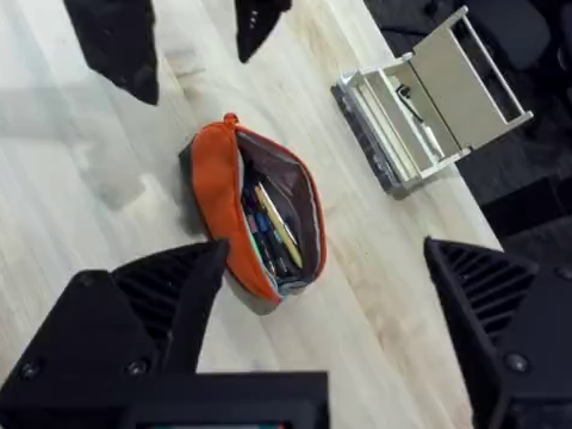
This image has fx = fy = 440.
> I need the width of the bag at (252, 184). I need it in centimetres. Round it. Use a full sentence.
The real width of the bag at (252, 184) is roughly 13 centimetres.
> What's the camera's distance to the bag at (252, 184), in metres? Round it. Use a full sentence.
From the viewpoint of this photo, the bag at (252, 184) is 0.53 metres away.
